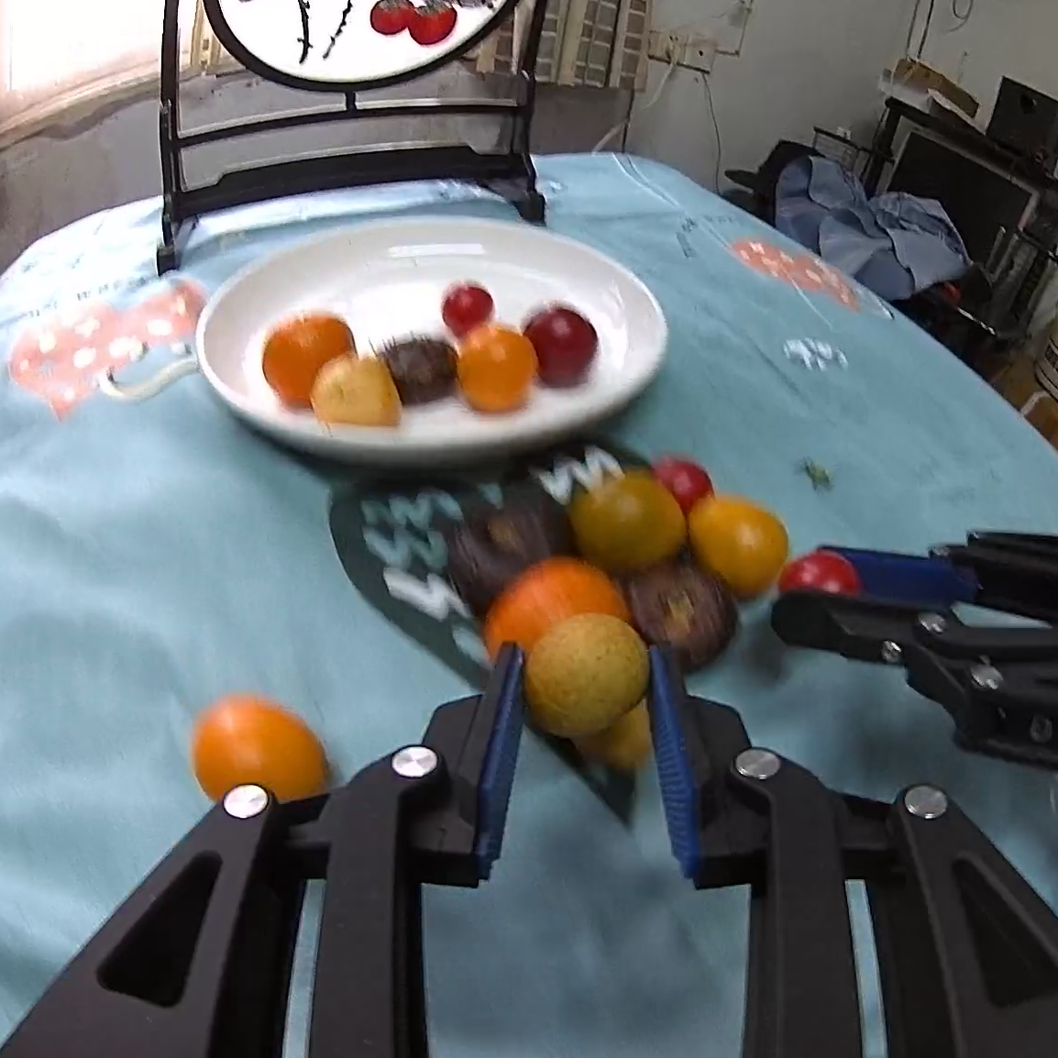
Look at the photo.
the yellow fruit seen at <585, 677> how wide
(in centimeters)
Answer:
2.6 cm
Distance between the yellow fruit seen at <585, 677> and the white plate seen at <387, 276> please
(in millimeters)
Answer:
327 mm
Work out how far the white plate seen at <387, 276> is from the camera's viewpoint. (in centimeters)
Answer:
33.9 cm
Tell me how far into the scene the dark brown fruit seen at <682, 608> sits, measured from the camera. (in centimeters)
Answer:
18.6 cm
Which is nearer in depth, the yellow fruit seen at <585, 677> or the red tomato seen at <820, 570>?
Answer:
The yellow fruit
